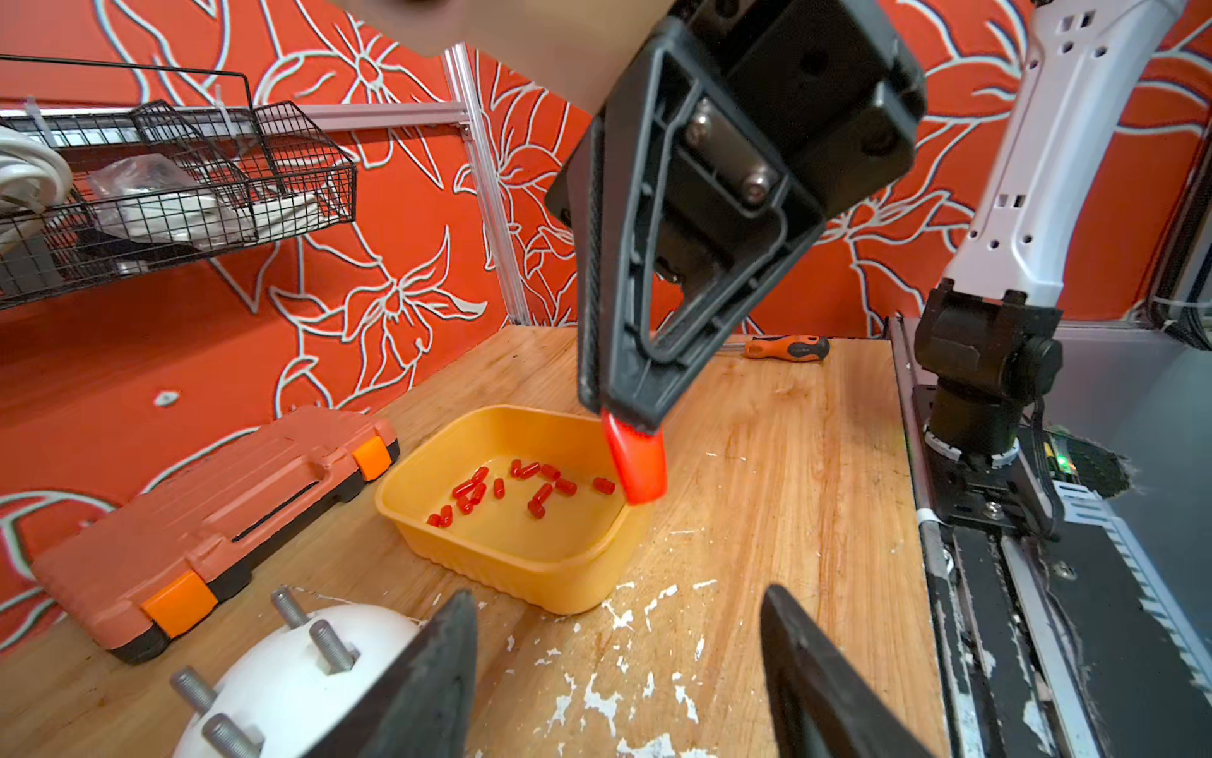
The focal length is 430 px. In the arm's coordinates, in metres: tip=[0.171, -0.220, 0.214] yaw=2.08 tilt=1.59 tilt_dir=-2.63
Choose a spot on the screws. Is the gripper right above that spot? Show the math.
Screws: at (331, 645)
Where the gripper would land: below the image
Error right in the image ≈ -0.146 m
Error up in the image ≈ 0.059 m
Image right, in the arm's axes = (cos(yaw), sin(yaw)) = (cos(2.08), sin(2.08)) = (-0.487, 0.873)
Image up, in the arm's axes = (-sin(yaw), cos(yaw)) = (-0.873, -0.487)
Move = error right × image right + error up × image up = -0.146 × (-0.487, 0.873) + 0.059 × (-0.873, -0.487) = (0.020, -0.156) m
Goal = tip + move = (0.171, -0.220) + (0.020, -0.156) = (0.191, -0.376) m
Distance to move = √(0.020² + (-0.156)²) = 0.157 m
Lined up (within 0.02 m)? 0.157 ≥ 0.02, so no
